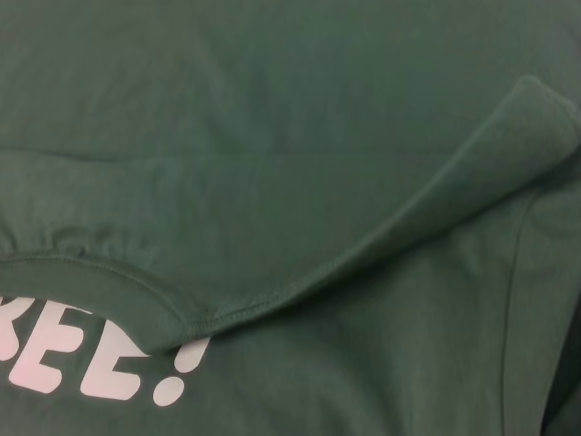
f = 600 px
In this image, the depth of the spot at pixel column 95, row 144 is roughly 353 millimeters.
In this image, the depth of the spot at pixel column 255, row 406 is roughly 235 millimeters.
In this image, the depth of the spot at pixel column 40, row 67 is roughly 415 millimeters.
In this image, the depth of the spot at pixel column 256, row 394 is roughly 238 millimeters.
In this image, the depth of the spot at pixel column 182, row 163 is roughly 321 millimeters.
In this image, the depth of the spot at pixel column 332, row 287 is roughly 253 millimeters.
As far as I can tell, the spot at pixel column 481, row 89 is 283 millimeters from the camera.
The real-world distance between the spot at pixel column 255, row 406 and the spot at pixel column 256, row 394 is approximately 5 millimeters.
